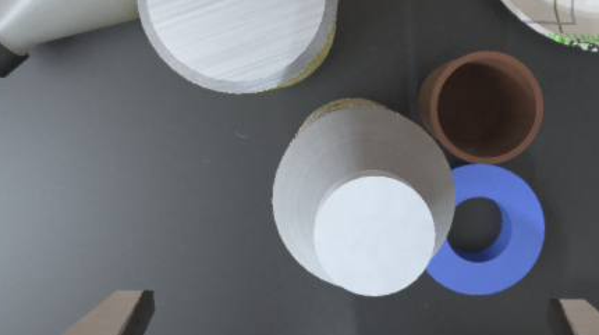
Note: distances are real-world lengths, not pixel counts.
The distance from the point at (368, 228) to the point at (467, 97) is 187 mm.
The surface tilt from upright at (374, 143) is 24°.
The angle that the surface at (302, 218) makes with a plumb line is 24°.
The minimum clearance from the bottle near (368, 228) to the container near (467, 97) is 7 mm.
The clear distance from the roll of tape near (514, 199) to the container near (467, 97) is 7 mm.
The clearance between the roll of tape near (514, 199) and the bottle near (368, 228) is 7 mm.
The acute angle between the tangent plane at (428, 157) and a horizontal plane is 66°.
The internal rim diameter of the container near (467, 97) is 42 mm.
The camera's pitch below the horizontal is 83°.
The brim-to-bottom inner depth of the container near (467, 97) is 55 mm.
